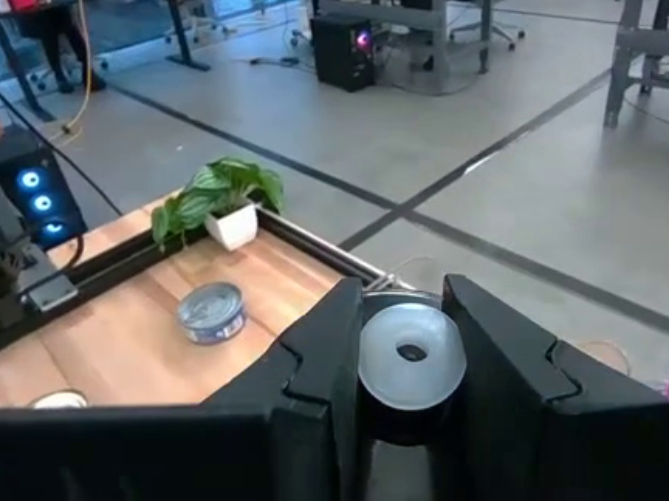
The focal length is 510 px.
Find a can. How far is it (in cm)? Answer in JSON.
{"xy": [209, 308], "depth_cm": 65.2}
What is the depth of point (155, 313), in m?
0.697
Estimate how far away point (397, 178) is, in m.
2.671
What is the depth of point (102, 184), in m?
2.906
